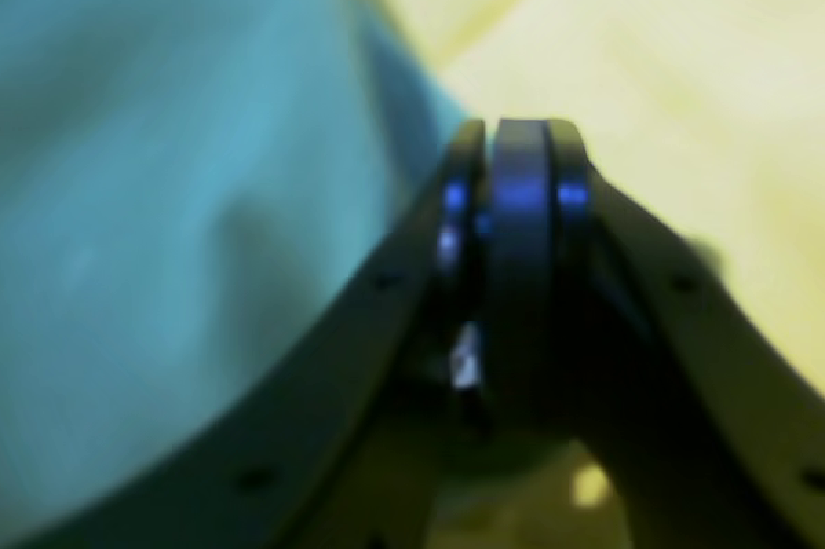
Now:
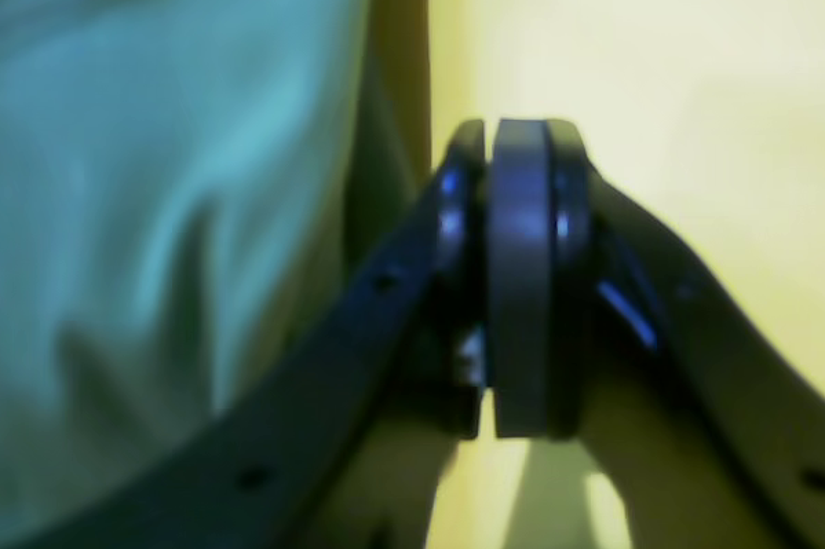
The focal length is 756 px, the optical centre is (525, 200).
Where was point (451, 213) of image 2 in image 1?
on the gripper
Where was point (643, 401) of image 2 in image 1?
on the gripper
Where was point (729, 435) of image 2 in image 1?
on the gripper
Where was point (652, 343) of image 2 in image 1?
on the gripper
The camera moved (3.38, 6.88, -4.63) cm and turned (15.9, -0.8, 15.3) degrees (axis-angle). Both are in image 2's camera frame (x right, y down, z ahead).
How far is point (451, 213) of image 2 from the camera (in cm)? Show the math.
Match in image 1: it moves with the camera, so can't triangulate
Depth ~ 9.4 cm
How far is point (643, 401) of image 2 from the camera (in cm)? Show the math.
Match in image 1: it moves with the camera, so can't triangulate
Depth ~ 8.1 cm
